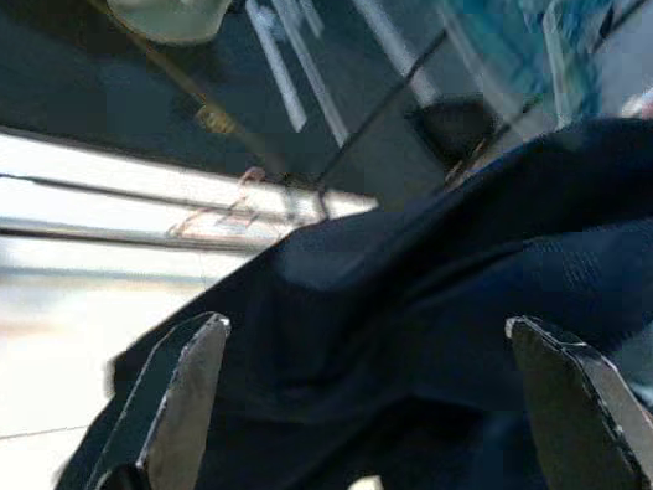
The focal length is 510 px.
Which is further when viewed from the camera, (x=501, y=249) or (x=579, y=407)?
(x=501, y=249)

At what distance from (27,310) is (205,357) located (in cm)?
84.8

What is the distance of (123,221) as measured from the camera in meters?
0.998

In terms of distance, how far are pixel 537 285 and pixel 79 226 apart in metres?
0.961

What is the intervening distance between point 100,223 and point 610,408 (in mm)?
1010

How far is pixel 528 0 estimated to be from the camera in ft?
2.506

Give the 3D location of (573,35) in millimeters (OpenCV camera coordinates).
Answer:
(381, -323, 759)

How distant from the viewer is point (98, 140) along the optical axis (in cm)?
106.2

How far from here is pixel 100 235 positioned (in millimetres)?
950

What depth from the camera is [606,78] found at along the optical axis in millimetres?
835

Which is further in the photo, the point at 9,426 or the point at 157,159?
the point at 157,159

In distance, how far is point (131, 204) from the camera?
3.390ft

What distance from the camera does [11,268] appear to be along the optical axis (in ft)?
2.704

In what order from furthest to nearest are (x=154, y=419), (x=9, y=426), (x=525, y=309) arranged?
(x=9, y=426), (x=525, y=309), (x=154, y=419)

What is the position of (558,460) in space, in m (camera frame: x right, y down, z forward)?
(0.040, 0.038, 0.088)

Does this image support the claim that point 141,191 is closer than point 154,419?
No

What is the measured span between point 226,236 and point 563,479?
1094mm

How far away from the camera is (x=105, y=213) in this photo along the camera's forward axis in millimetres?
984

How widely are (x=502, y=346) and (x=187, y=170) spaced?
1.140m

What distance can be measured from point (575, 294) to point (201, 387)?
0.084m

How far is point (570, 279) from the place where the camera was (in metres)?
0.116

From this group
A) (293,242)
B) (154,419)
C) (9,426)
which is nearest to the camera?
(154,419)

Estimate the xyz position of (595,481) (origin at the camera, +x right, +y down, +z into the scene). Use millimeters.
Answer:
(41, 36, 77)
